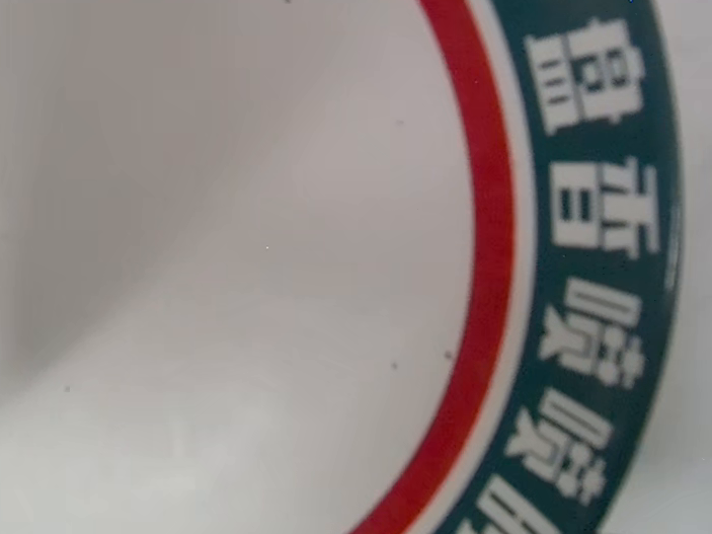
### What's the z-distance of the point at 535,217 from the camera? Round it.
Approximately 0.11 metres

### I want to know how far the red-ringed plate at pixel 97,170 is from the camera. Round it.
Approximately 0.11 metres

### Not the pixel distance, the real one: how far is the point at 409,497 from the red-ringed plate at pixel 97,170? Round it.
Approximately 0.07 metres

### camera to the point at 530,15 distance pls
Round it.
Approximately 0.10 metres

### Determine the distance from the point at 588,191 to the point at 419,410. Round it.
Approximately 0.04 metres

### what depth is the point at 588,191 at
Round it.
Approximately 0.11 metres

